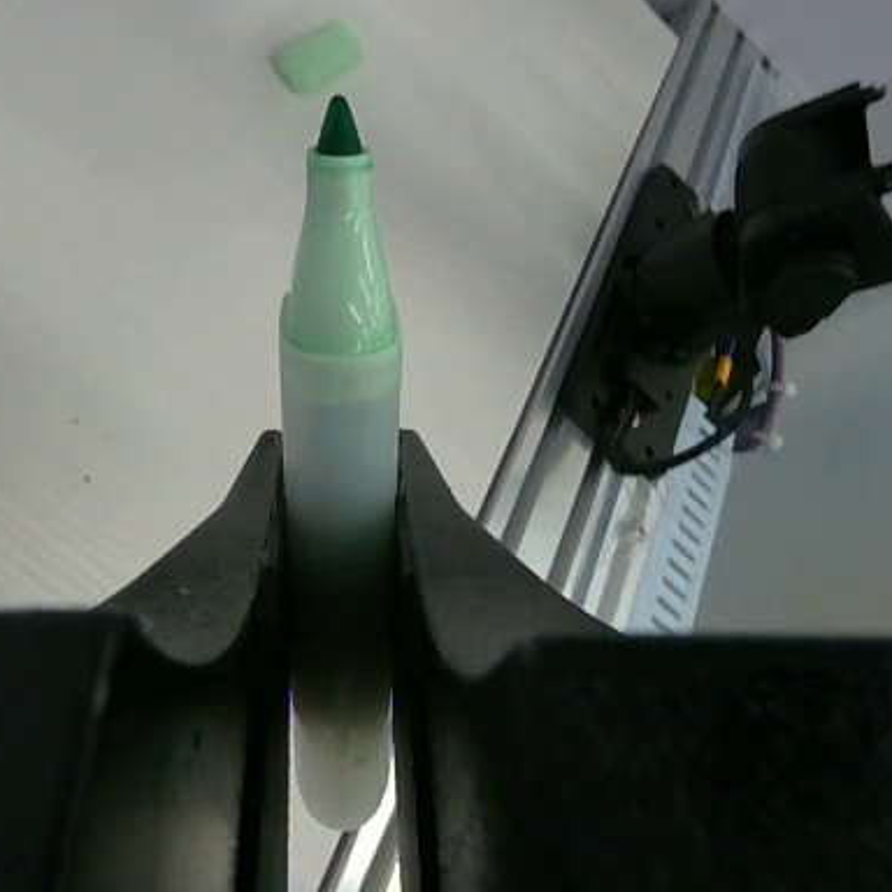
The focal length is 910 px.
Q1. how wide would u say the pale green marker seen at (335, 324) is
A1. ~0.5 inches

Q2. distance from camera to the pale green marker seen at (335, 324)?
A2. ~3.9 inches

